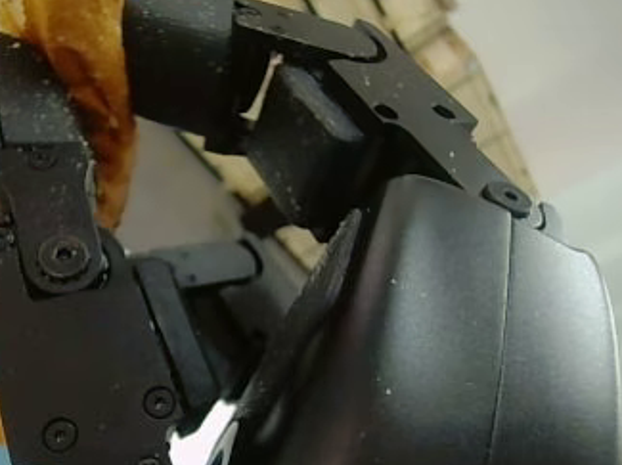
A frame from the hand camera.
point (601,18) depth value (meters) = 3.1
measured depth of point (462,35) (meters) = 3.1
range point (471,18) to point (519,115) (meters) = 0.6
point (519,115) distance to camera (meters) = 3.4
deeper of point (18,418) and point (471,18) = point (471,18)
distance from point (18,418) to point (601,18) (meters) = 3.5
